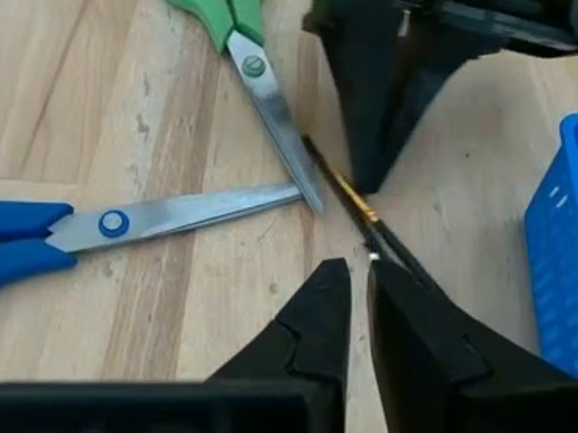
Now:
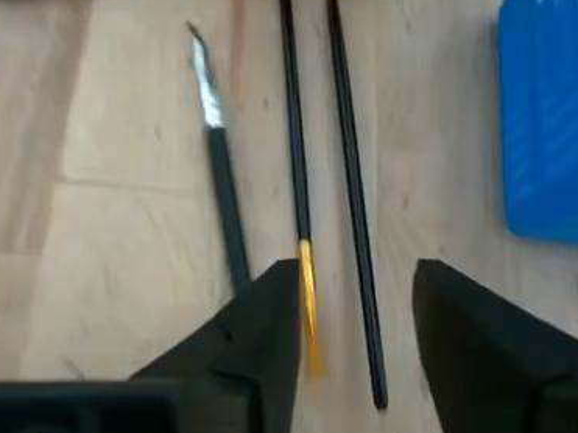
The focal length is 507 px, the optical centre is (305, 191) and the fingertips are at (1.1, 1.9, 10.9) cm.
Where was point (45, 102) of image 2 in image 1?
[161, 330]
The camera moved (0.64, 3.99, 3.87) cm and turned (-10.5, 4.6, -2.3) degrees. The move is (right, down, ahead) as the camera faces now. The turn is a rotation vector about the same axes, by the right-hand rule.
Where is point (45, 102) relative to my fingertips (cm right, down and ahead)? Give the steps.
Same point in image 1: (161, 330)
Lens distortion: small
With the camera's turn undone = (161, 330) rotated by (10.5, -4.6, 2.3) degrees = (118, 230)
Shift in y = 230 − 102 = 128 px
Pixels from centre = 230 − 191 = 39 px
Depth = (focal length × move down − pixels from centre × move ahead) ÷ shift = (507 × 3.99 − 39 × 3.87) ÷ 128 = (2022.93 − 150.93) ÷ 128 = 1872 ÷ 128 = 14.6 cm
Right of the camera = (x − centre x) × depth ÷ focal length = (45 − 305) × 14.6 ÷ 507 = -7.5 cm
Down from the camera = (y − centre y) × depth ÷ focal length = (102 − 191) × 14.6 ÷ 507 = -2.6 cm
From the fingertips = (right, down, depth) − fingertips = (-7.5, -2.6, 14.6) − (1.1, 1.9, 10.9) = (-8.6, -4.5, 3.7) cm
Would the fingertips close on that exact spot? no
